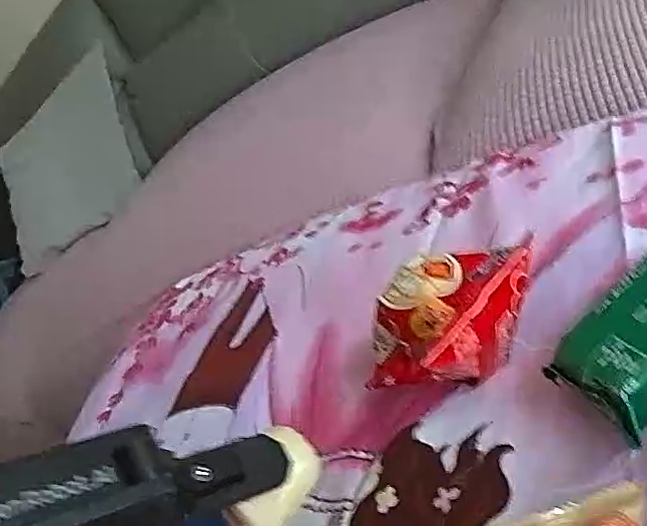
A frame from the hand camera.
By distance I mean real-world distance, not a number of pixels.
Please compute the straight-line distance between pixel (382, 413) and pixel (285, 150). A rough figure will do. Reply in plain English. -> About 441 mm, straight-line.
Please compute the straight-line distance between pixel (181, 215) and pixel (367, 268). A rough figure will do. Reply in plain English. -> About 447 mm, straight-line.
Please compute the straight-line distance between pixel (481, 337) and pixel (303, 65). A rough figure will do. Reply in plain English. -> About 783 mm, straight-line.
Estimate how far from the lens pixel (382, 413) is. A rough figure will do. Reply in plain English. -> About 267 mm.
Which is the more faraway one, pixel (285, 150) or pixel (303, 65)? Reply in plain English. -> That would be pixel (303, 65).
